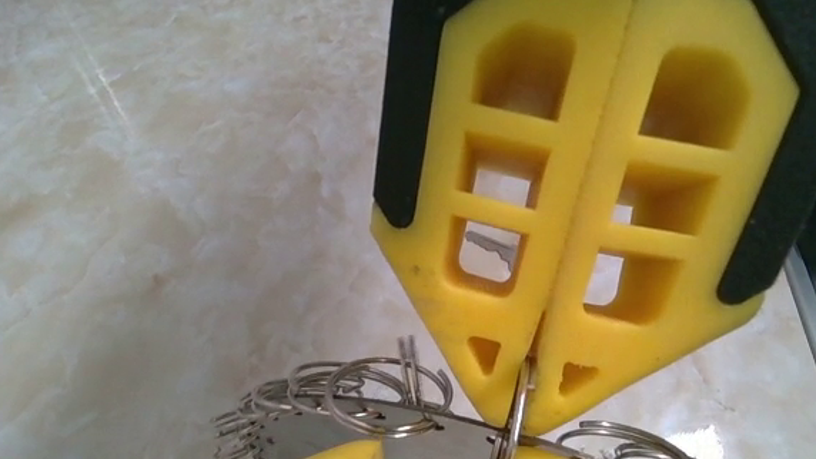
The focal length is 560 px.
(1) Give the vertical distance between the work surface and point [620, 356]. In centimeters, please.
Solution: Its height is 18.5 centimeters.
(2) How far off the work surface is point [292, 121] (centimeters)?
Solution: It's 0.0 centimeters up.
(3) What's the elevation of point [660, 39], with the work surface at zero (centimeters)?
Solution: Its height is 22.2 centimeters.
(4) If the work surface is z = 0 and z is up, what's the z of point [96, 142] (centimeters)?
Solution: Its height is 0.0 centimeters.
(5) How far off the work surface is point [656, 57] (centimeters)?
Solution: It's 22.0 centimeters up.
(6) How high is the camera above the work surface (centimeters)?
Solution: It's 25.5 centimeters up.
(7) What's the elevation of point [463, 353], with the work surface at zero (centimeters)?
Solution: It's 18.2 centimeters up.
